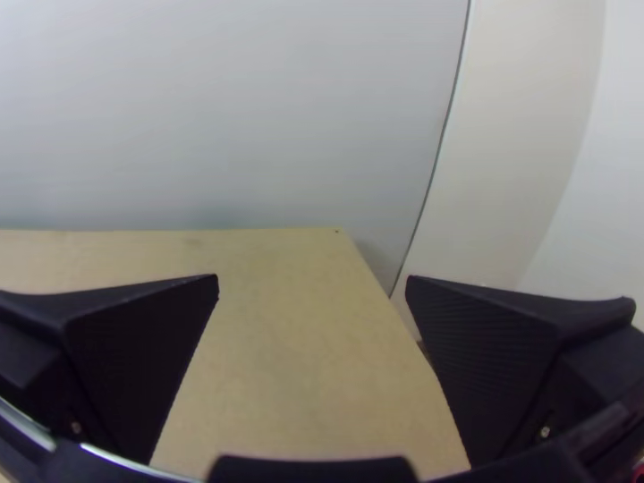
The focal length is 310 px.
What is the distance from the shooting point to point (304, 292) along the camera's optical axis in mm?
487

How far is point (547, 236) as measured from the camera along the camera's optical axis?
1.26 metres

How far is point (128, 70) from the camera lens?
39.6 centimetres

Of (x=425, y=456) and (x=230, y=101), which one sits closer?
(x=425, y=456)

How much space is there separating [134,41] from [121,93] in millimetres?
98

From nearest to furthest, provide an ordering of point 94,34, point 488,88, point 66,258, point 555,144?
point 94,34 < point 66,258 < point 488,88 < point 555,144

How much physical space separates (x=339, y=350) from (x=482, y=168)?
0.71m

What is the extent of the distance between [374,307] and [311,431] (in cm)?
23.2

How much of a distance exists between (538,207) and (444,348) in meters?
1.37

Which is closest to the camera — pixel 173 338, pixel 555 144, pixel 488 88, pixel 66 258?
pixel 173 338

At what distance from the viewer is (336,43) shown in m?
0.49

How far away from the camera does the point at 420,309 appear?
0.323 ft

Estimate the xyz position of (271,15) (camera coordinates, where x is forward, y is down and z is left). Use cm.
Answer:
(42.4, -39.0, 8.7)

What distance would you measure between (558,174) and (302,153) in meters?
1.16

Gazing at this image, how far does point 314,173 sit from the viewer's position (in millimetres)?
648

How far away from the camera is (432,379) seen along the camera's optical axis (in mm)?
377

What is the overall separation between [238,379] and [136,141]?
452 mm

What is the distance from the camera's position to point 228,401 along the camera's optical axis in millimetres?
314

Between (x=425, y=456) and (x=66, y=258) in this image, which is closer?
(x=425, y=456)

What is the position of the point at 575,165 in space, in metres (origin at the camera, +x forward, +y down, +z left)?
(1.052, -0.313, -1.207)

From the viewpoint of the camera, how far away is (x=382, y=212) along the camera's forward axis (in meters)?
0.78

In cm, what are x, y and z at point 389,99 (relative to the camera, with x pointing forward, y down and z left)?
(59.6, -30.0, -14.7)
